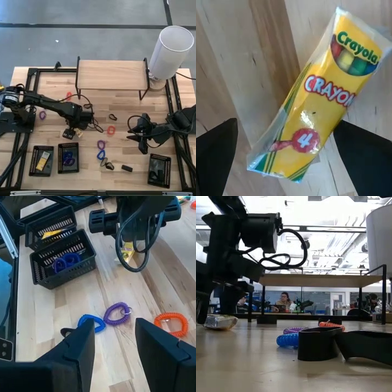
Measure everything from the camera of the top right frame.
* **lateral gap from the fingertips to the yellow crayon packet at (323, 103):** 16 millimetres right.
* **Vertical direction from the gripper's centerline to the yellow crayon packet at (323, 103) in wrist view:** Up.
